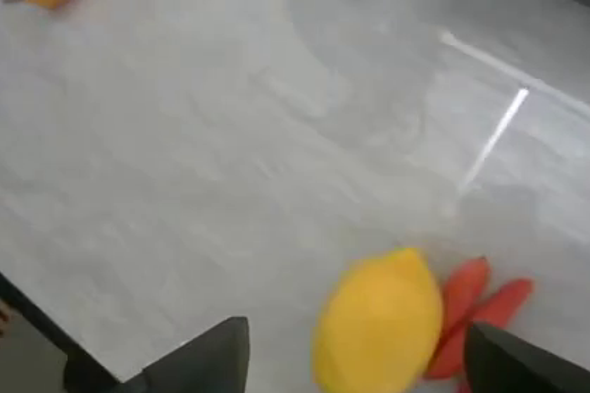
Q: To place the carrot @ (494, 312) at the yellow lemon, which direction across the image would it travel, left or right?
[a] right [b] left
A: b
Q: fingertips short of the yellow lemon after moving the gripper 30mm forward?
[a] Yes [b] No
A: a
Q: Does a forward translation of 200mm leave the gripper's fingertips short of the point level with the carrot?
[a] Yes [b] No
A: b
